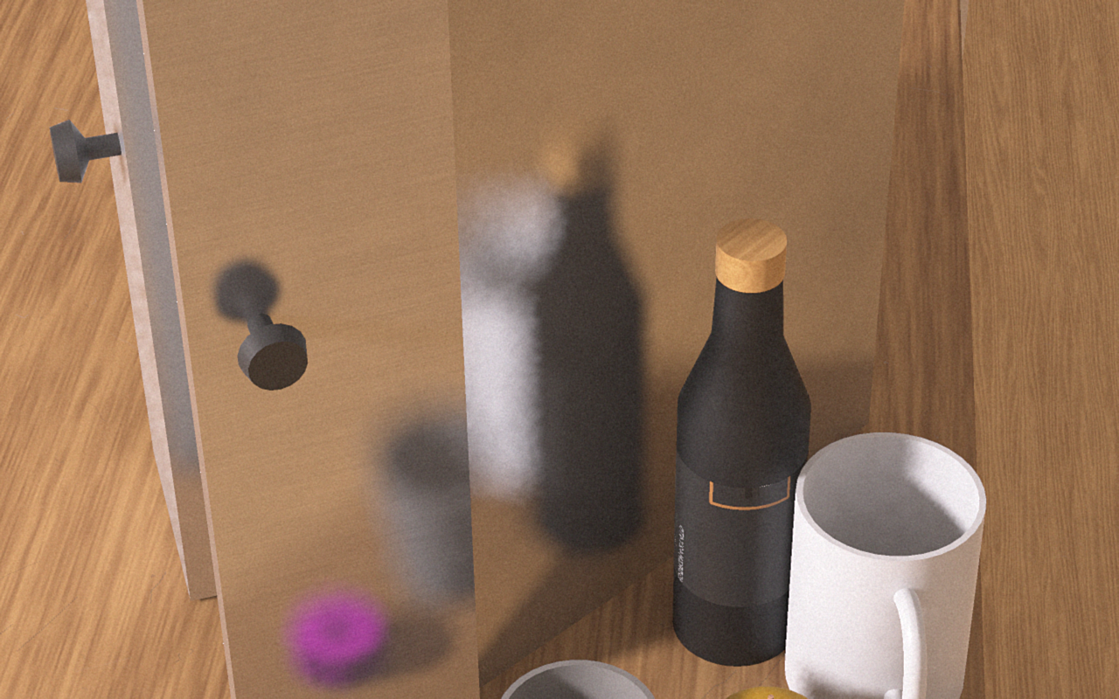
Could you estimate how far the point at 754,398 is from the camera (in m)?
1.133

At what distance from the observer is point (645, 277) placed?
3.792 ft

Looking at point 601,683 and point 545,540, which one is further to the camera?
point 545,540

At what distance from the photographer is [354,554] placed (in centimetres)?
112.2

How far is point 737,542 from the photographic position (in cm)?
117.7

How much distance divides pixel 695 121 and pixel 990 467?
118.3cm

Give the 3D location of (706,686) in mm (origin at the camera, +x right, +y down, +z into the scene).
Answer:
(69, 158, 1219)

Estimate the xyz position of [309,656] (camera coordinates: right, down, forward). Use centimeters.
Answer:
(-11.1, 13.6, 115.1)

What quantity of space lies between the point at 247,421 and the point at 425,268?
0.318 feet

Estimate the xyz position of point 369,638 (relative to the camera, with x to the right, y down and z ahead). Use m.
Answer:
(-0.085, 0.129, 1.157)

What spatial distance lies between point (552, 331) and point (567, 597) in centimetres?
16.7

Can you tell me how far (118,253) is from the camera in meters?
1.482

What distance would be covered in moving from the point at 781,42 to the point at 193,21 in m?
0.312

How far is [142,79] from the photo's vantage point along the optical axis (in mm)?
1073

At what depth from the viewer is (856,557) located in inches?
44.28

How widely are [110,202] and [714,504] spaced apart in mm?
510

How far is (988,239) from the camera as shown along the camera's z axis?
2.500 m

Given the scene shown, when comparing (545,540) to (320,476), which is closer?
(320,476)

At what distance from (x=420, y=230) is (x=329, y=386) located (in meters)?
0.081

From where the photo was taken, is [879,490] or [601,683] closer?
[601,683]

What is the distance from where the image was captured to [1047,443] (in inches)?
89.48
